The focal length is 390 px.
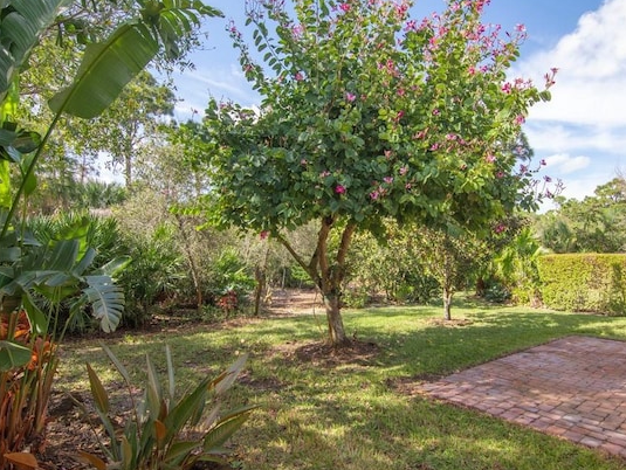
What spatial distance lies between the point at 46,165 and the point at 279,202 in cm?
604

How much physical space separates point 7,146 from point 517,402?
17.8ft

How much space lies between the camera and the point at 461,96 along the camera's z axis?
521cm

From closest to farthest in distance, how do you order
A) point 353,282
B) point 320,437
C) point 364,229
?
point 320,437
point 364,229
point 353,282

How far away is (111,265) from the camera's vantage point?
3.71 metres

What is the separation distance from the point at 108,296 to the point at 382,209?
3941 mm

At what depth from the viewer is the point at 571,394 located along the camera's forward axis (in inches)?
188

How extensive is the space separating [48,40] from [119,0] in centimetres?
128

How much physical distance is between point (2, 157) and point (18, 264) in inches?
29.4

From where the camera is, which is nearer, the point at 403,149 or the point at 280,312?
the point at 403,149

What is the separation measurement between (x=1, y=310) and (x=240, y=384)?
124 inches

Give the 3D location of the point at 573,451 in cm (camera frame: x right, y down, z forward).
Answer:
(235, 196, 329)

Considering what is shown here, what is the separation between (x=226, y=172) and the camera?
5.31 m

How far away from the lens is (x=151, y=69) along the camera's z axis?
739 cm

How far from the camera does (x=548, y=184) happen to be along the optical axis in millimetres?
4987

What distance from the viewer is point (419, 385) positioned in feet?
16.8

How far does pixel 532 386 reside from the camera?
5063 millimetres

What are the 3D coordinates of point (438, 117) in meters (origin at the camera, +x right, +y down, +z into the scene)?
(1.65, -1.54, 5.04)

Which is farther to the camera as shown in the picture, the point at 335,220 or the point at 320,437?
the point at 335,220

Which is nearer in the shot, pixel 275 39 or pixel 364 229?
pixel 275 39

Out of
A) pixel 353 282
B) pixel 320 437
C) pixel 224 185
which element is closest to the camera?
pixel 320 437

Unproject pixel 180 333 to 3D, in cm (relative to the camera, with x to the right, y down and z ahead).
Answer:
(-294, 222, 872)

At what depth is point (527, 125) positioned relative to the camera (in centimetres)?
532
